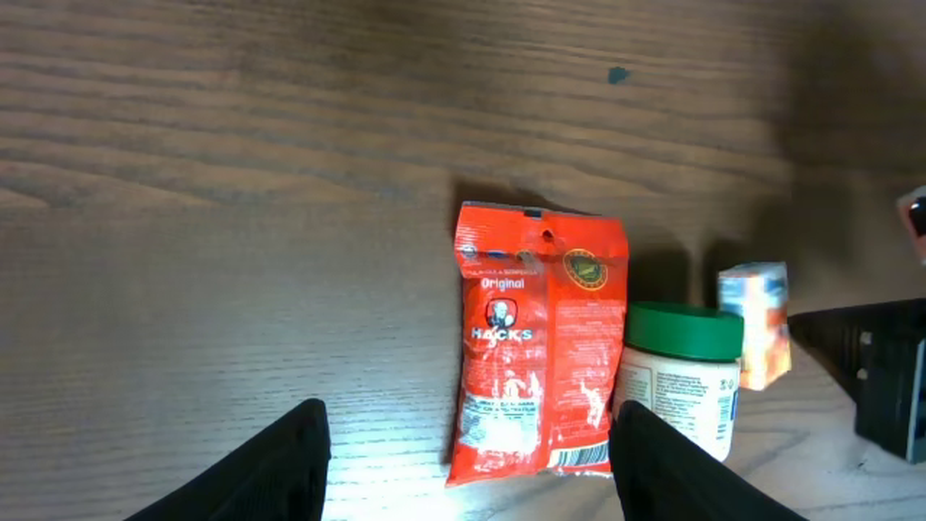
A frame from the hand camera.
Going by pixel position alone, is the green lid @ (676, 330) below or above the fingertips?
Above.
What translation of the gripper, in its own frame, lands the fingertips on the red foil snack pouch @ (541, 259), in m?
right: 0.042; down: 0.044; forward: 0.167
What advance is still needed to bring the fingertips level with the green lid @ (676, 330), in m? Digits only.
0.142
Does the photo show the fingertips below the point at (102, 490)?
No.
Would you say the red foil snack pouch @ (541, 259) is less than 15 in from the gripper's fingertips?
Yes.
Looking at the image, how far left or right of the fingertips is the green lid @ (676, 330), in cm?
right: 11.4
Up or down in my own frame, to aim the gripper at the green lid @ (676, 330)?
down
